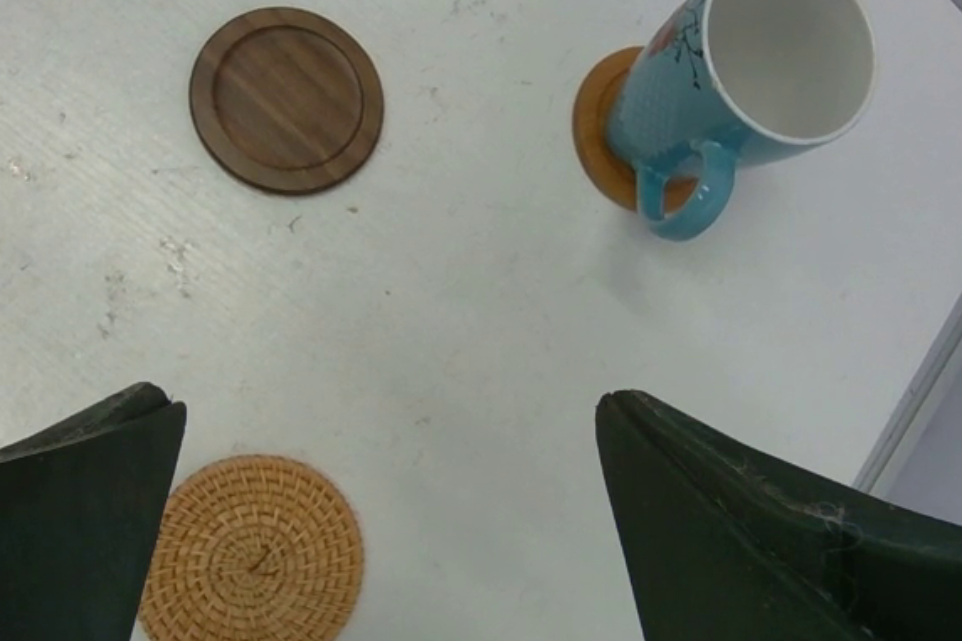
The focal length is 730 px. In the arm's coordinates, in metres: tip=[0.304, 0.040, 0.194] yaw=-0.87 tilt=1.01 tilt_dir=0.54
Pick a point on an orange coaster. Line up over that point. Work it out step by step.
Orange coaster: pixel (611, 174)
Where the gripper would land: (291, 404)
Error right in the image ≈ 0.164 m
Error up in the image ≈ 0.118 m
Image right, in the arm's axes = (cos(yaw), sin(yaw)) = (cos(-0.87), sin(-0.87)) = (0.645, -0.764)
Image up, in the arm's axes = (-sin(yaw), cos(yaw)) = (0.764, 0.645)
Move = error right · image right + error up · image up = 0.164 · (0.645, -0.764) + 0.118 · (0.764, 0.645) = (0.196, -0.049) m
Goal = tip + move = (0.304, 0.040) + (0.196, -0.049) = (0.500, -0.009) m
Distance to move = √(0.196² + (-0.049)²) = 0.202 m
Lined up to begin with (within 0.02 m)? 0.202 ≥ 0.02, so no
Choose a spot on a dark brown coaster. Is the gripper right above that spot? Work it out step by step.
Dark brown coaster: pixel (288, 100)
Where the gripper would land: (291, 404)
Error right in the image ≈ -0.005 m
Error up in the image ≈ 0.140 m
Image right, in the arm's axes = (cos(yaw), sin(yaw)) = (cos(-0.87), sin(-0.87)) = (0.645, -0.764)
Image up, in the arm's axes = (-sin(yaw), cos(yaw)) = (0.764, 0.645)
Move = error right · image right + error up · image up = -0.005 · (0.645, -0.764) + 0.140 · (0.764, 0.645) = (0.104, 0.094) m
Goal = tip + move = (0.304, 0.040) + (0.104, 0.094) = (0.408, 0.134) m
Distance to move = √(0.104² + 0.094²) = 0.140 m
Lined up (within 0.02 m)? 0.140 ≥ 0.02, so no
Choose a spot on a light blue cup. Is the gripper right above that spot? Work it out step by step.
Light blue cup: pixel (749, 83)
Where the gripper would land: (291, 404)
Error right in the image ≈ 0.209 m
Error up in the image ≈ 0.151 m
Image right, in the arm's axes = (cos(yaw), sin(yaw)) = (cos(-0.87), sin(-0.87)) = (0.645, -0.764)
Image up, in the arm's axes = (-sin(yaw), cos(yaw)) = (0.764, 0.645)
Move = error right · image right + error up · image up = 0.209 · (0.645, -0.764) + 0.151 · (0.764, 0.645) = (0.250, -0.062) m
Goal = tip + move = (0.304, 0.040) + (0.250, -0.062) = (0.554, -0.022) m
Distance to move = √(0.250² + (-0.062)²) = 0.258 m
Lined up (within 0.02 m)? 0.258 ≥ 0.02, so no
